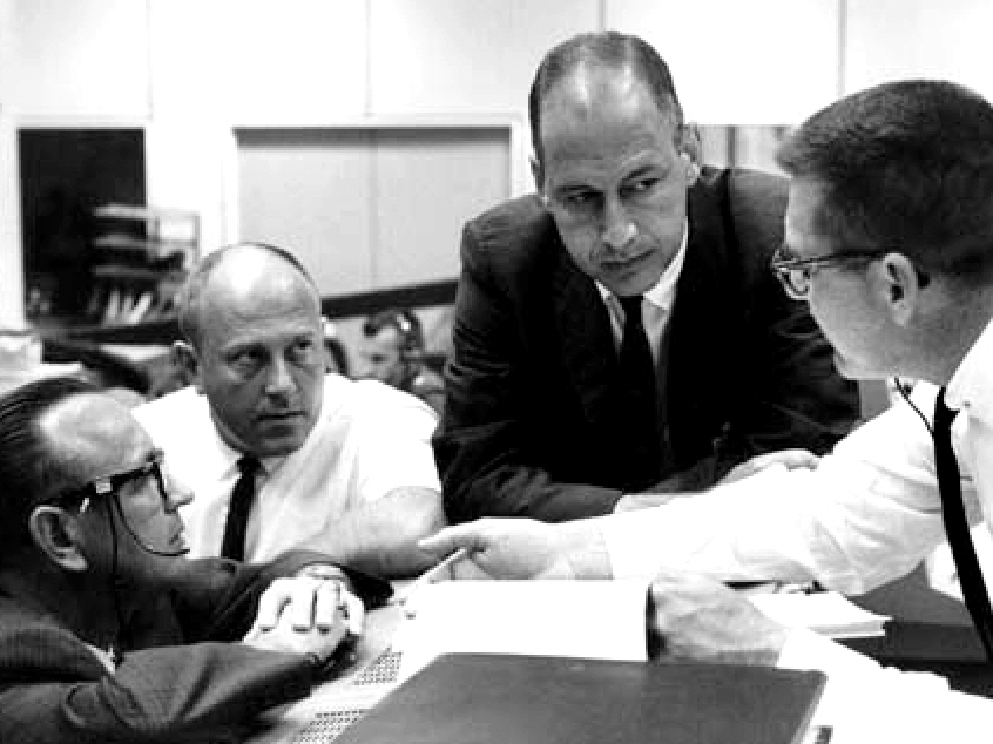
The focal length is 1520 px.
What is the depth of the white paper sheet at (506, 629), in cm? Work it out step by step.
Endpoints: (396, 632), (646, 612)
True span ≈ 18.1 cm
Span in pixels = √((646 - 396)² + (632 - 612)²) = 251 px
Depth = focal length × true span / span in pixels = 1520 × 18.1 / 251 = 109.6 cm
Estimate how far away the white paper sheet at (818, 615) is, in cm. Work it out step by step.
Endpoints: (751, 595), (885, 631)
True span ≈ 12.2 cm
Span in pixels = √((885 - 751)² + (631 - 595)²) = 139 px
Depth = focal length × true span / span in pixels = 1520 × 12.2 / 139 = 133.4 cm
